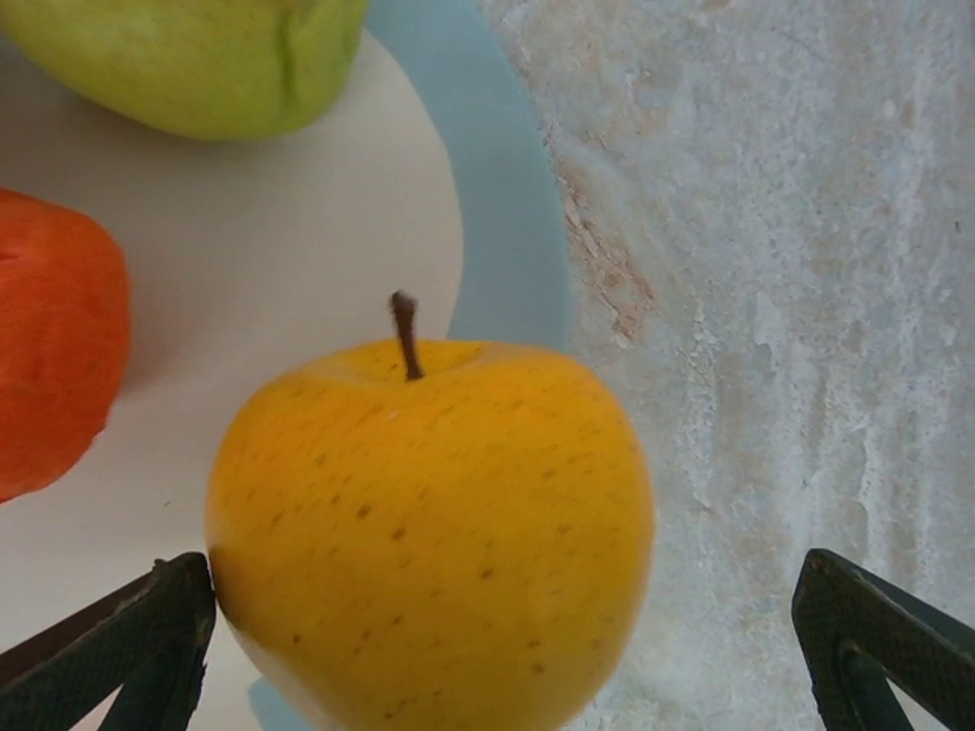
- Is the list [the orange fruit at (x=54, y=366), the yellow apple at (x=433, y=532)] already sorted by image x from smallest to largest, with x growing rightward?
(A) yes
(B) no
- (A)
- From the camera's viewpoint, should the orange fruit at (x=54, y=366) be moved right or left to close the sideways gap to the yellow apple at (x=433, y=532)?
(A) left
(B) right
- (B)
